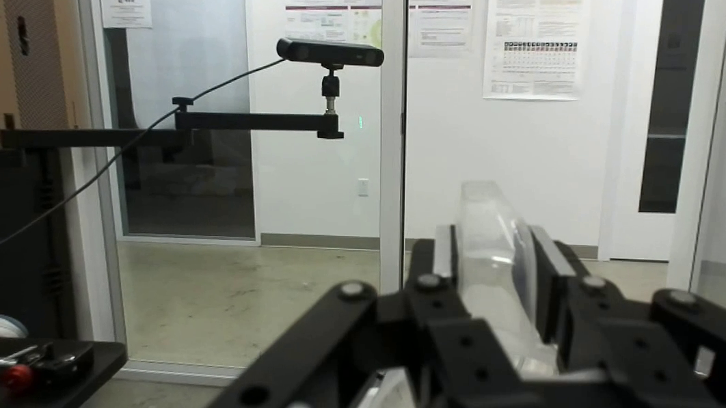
Give me the depth of pixel (614, 236).
1: 1.8 meters 2: 3.3 meters
2: 3.3 meters
Please estimate how far pixel (311, 188) lies from pixel (150, 208).
1: 1.2 meters 2: 1.8 meters 3: 0.8 meters
1: 1.2 meters
What's the range from the camera to pixel (93, 11)?
1: 1.4 meters 2: 2.0 meters
2: 2.0 meters
If I'm looking through this camera, how far away is pixel (131, 65)?
1: 3.3 meters 2: 1.8 meters
1: 3.3 meters
Determine whether pixel (319, 199) is positioned at a distance of less than 1.6 meters from the camera.
1: Yes 2: No
2: No
